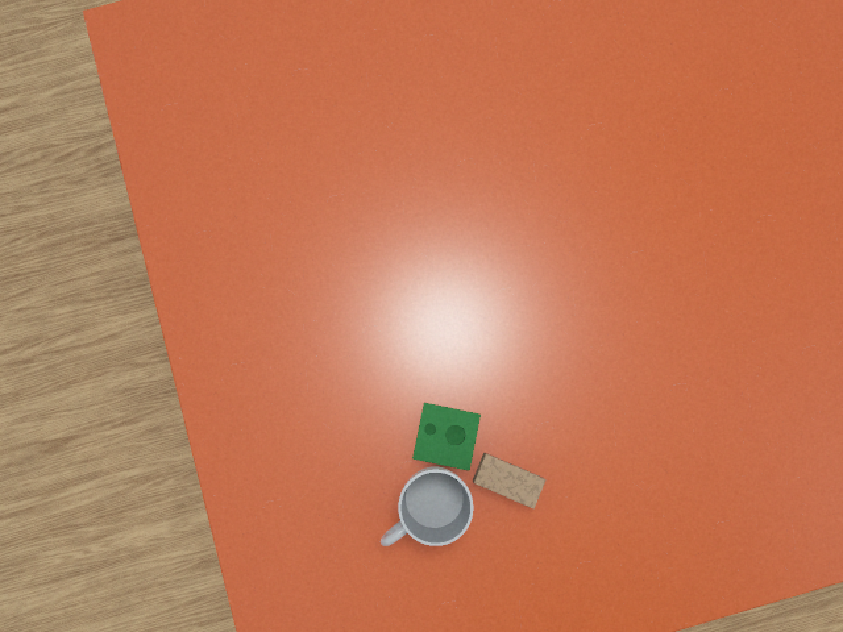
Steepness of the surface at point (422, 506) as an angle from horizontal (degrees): 0
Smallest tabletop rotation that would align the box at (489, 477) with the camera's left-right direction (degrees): 23
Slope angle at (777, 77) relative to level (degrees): 0
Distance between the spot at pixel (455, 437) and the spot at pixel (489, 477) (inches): 2.3
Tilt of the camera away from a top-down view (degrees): 6
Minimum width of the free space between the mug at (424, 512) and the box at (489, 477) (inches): 0.4
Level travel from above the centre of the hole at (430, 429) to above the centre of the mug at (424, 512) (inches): 3.1
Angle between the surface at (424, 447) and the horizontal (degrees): 0
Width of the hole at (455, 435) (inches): 0.9
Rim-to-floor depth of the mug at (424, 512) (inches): 2.9
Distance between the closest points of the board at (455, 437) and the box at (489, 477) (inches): 0.3
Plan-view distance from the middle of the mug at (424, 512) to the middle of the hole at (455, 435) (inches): 2.9
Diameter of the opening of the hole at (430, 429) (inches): 0.5
